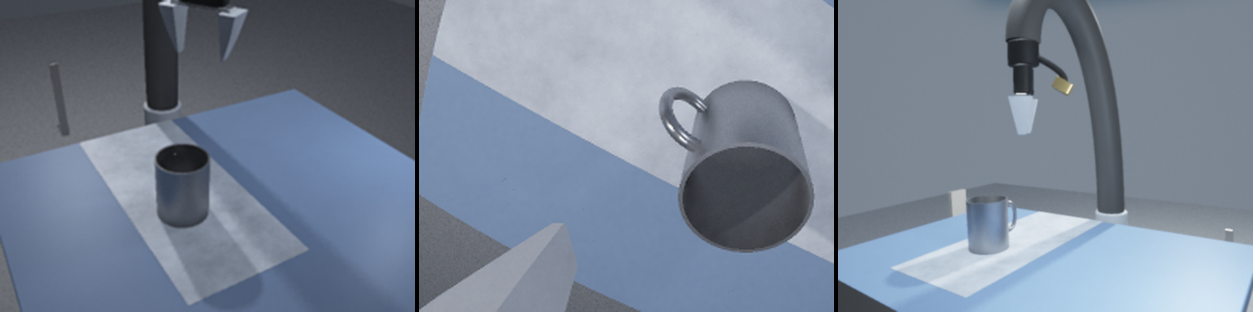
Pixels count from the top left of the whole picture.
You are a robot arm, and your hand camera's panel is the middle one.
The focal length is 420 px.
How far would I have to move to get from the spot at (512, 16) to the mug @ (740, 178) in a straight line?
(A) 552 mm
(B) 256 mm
B
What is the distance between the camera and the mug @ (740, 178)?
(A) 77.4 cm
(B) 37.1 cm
B
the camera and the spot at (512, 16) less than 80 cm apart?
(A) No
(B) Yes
B
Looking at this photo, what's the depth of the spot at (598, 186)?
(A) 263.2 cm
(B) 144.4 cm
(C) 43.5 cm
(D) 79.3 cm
C
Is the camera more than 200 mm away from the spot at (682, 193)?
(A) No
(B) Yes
B
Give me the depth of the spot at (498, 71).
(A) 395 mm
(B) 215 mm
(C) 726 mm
A
